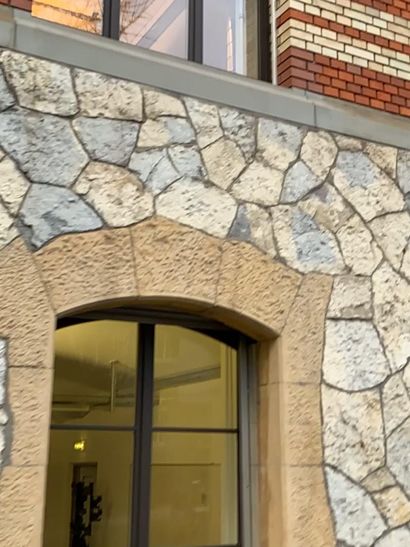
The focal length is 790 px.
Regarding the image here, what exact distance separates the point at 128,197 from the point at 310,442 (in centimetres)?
165

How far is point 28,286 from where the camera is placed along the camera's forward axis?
381cm

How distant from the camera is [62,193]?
4.02 m

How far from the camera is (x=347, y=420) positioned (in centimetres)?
455

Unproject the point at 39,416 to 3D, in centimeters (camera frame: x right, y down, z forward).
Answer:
(-77, 67, 372)

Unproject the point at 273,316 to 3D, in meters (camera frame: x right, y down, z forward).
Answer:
(0.39, 0.24, 4.43)

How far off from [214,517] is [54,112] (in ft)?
8.71

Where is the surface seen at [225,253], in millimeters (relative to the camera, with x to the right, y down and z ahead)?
(114, -113, 4382)

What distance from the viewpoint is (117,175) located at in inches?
165

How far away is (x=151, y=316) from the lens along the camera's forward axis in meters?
4.27

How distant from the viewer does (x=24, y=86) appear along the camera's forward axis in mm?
3986

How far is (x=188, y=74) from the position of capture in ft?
15.0

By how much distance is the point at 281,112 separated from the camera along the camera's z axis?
479cm

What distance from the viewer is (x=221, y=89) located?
4636 millimetres

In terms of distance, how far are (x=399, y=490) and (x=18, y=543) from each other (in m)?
2.23
